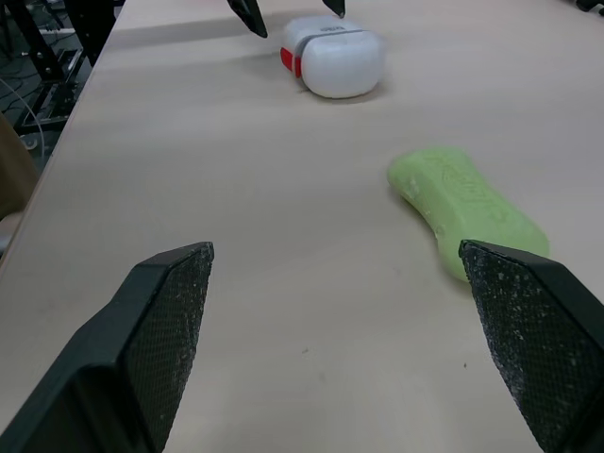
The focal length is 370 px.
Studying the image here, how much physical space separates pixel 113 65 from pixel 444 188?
1.141 feet

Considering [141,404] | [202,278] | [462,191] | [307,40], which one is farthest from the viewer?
[307,40]

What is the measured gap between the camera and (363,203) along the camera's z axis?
213 mm

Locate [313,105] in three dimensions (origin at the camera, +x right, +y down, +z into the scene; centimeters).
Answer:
(0.9, -9.9, 29.8)

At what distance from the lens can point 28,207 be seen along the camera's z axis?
22.3 cm

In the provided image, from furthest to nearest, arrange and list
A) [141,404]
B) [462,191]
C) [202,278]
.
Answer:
[462,191]
[202,278]
[141,404]

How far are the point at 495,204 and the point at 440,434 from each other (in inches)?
4.21

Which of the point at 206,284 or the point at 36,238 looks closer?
the point at 206,284

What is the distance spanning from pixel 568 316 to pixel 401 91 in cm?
27.9

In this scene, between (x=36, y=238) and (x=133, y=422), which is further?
(x=36, y=238)

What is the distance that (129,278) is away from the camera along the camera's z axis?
0.071m

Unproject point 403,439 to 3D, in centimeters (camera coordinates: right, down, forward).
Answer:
(3.3, 6.9, 11.9)

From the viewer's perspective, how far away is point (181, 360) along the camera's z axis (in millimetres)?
79

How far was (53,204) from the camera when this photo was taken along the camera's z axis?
0.223 meters

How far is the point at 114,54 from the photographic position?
38.5 cm

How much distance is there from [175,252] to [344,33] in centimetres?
24.9

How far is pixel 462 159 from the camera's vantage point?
0.197 metres

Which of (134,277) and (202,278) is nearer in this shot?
(134,277)

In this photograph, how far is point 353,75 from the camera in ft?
0.908

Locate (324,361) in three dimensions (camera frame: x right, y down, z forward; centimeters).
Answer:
(0.8, 5.2, 14.1)

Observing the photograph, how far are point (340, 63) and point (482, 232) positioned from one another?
0.569 ft

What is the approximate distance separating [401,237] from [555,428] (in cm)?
13.1

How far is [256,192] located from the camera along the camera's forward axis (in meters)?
0.222
